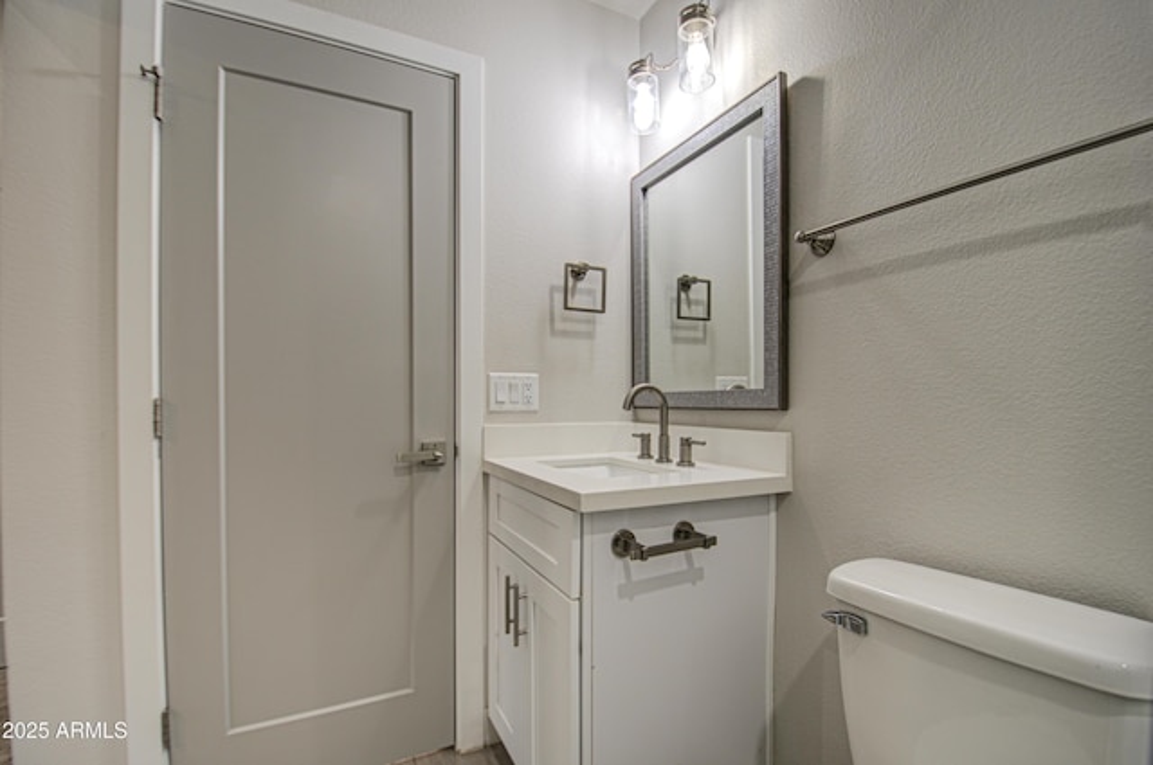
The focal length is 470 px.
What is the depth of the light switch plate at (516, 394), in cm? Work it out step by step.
Endpoints: (489, 392), (539, 392)
Real span ≈ 16.2 cm
Span in the image = 539 - 489 = 50 px
Depth = focal length * real span / span in the image = 470 * 16.2 / 50 = 152.3 cm
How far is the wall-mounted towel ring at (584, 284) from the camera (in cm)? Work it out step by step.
Endpoints: (584, 262), (584, 313)
Real span ≈ 17.7 cm
Span in the image = 313 - 262 = 51 px
Depth = focal length * real span / span in the image = 470 * 17.7 / 51 = 163.1 cm
